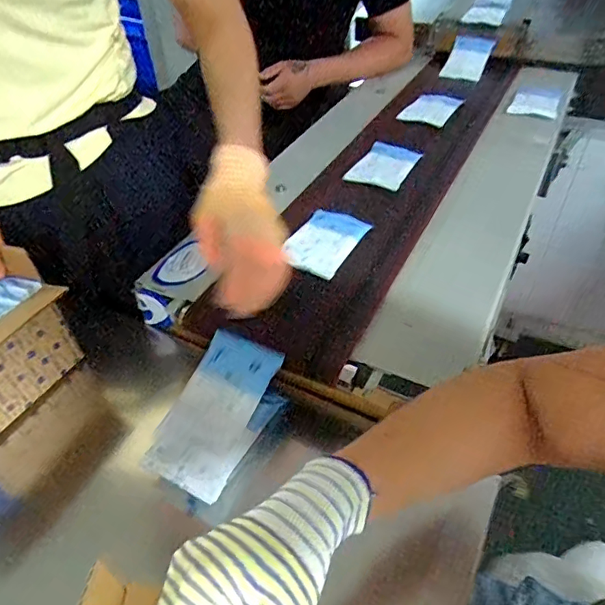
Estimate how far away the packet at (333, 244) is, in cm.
68.1
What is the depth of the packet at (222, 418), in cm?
53.2
